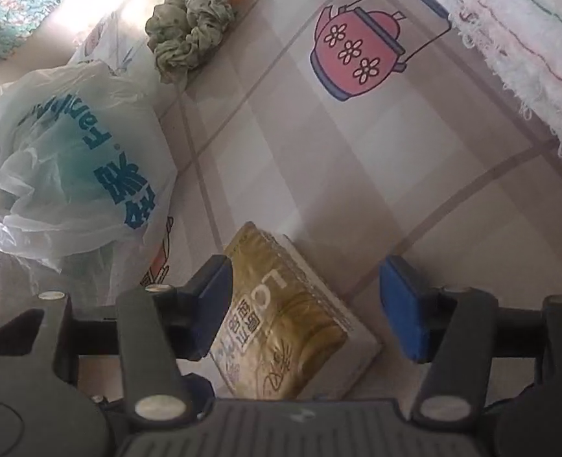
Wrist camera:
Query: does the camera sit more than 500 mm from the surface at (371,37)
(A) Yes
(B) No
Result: (B)
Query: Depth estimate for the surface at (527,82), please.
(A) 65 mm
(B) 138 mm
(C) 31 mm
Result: (B)
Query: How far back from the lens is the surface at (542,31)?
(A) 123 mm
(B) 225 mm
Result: (A)
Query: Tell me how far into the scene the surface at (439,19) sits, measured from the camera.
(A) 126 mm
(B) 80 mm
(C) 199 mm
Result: (C)
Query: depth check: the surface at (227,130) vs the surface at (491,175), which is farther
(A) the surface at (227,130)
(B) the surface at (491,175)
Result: (A)
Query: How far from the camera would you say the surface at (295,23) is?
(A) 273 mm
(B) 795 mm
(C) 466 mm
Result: (A)
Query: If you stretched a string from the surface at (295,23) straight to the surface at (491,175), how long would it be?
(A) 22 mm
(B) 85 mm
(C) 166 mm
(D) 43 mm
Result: (C)
